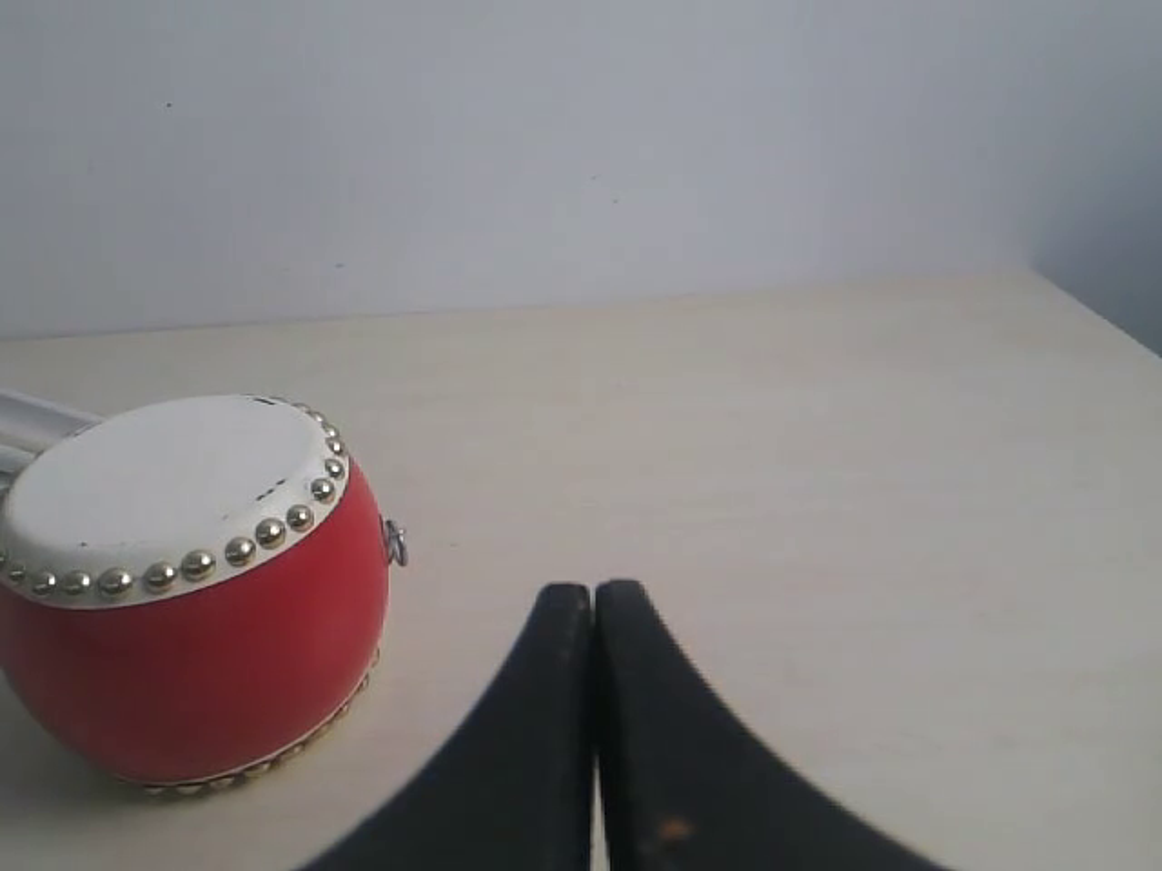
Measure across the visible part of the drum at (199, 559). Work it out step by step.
True size ≈ 14.6 cm
Edges: (199, 398), (199, 790)
Apparent size = 790 − 398 = 392 px
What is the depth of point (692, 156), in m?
0.65
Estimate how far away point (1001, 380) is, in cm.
58.1
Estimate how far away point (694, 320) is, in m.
0.67
